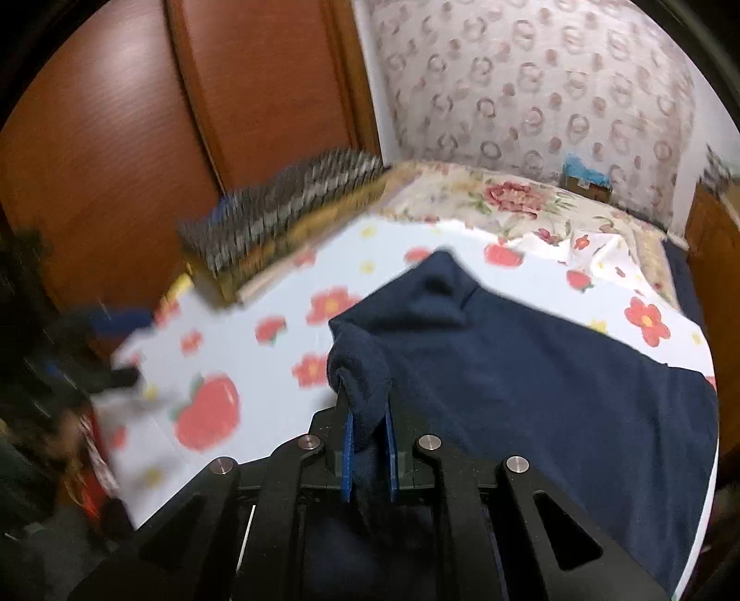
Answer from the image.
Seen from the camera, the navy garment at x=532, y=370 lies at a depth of 16.7 cm.
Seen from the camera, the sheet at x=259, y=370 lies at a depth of 23.6 cm.
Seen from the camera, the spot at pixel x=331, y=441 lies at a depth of 7.8 cm.
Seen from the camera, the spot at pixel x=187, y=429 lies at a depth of 19.8 cm.
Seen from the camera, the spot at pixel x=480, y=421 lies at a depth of 15.0 cm.
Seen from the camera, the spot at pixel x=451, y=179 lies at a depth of 113.5 cm.
